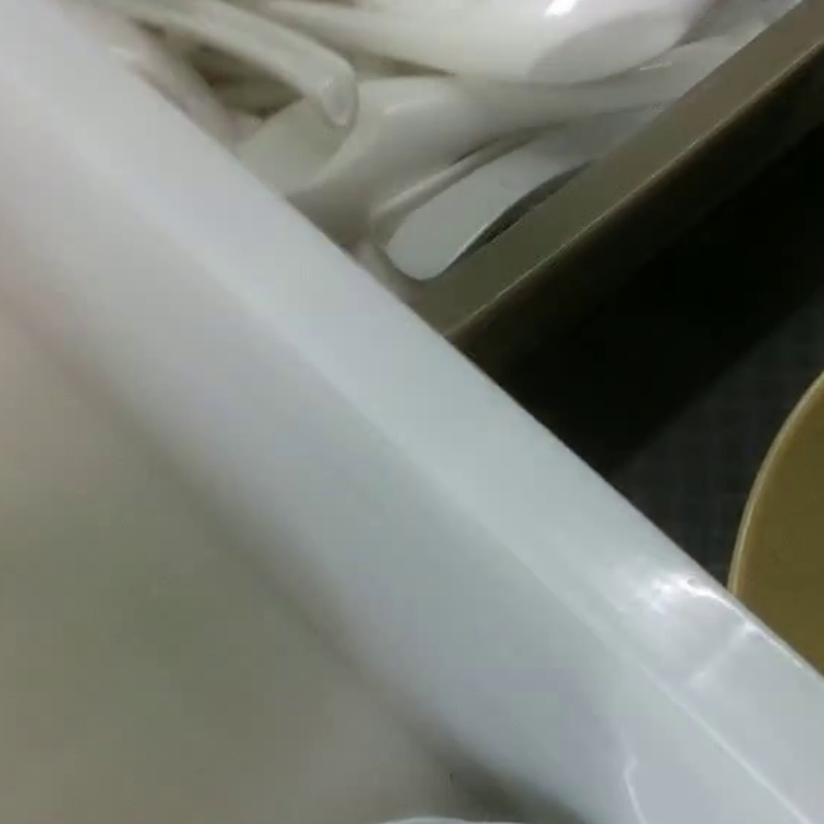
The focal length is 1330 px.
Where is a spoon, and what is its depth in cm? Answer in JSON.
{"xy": [555, 34], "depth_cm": 34.2}
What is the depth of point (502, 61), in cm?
34.8
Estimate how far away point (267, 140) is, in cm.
35.9
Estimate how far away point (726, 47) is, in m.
0.356
